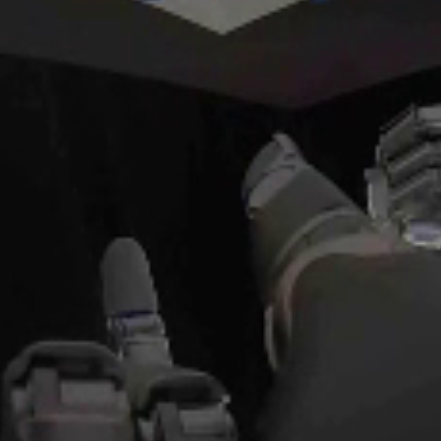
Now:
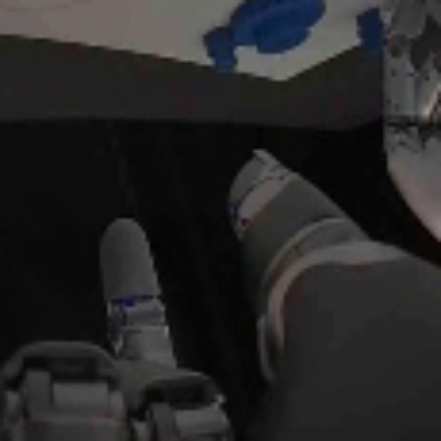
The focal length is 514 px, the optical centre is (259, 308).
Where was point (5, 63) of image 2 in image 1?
out of view
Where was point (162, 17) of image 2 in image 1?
out of view
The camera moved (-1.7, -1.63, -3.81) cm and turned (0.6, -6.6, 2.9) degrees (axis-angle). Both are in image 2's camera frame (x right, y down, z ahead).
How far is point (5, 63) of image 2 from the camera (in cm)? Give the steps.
Match in image 1: out of view, so can't triangulate
Depth ≈ 26.1 cm
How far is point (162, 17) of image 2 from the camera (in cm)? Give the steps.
Match in image 1: out of view, so can't triangulate
Depth ≈ 27.5 cm
